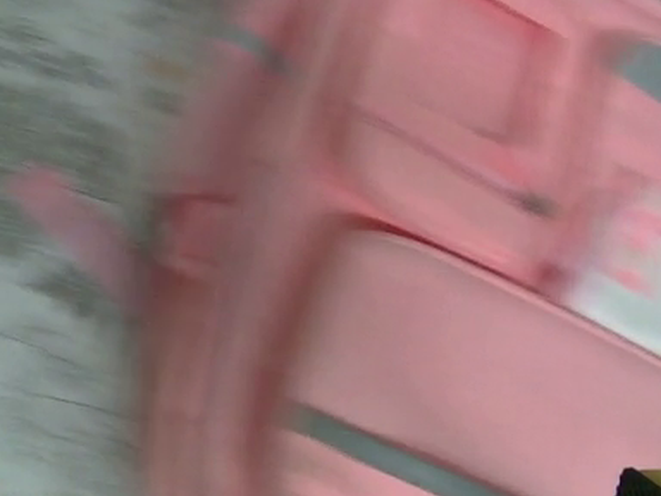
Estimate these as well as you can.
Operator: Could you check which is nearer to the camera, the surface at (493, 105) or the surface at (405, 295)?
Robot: The surface at (405, 295) sits closer.
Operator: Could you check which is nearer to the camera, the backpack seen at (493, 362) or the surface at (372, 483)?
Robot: The surface at (372, 483) sits closer.
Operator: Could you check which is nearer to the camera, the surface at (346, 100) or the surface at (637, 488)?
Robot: The surface at (637, 488) sits closer.
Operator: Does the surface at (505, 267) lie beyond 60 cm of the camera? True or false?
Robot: False.
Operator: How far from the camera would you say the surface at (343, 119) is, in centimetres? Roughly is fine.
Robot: Maybe 30 cm.
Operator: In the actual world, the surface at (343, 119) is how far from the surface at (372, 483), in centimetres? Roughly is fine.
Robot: Around 15 cm, point to point.
